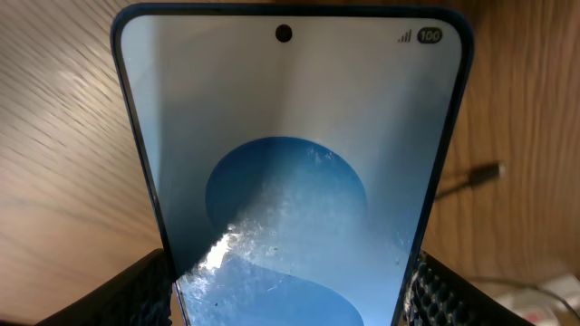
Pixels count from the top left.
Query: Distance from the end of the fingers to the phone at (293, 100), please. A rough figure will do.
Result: 2 inches.
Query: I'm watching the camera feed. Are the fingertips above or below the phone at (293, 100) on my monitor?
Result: Below.
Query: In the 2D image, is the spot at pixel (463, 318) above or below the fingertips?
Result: Below.
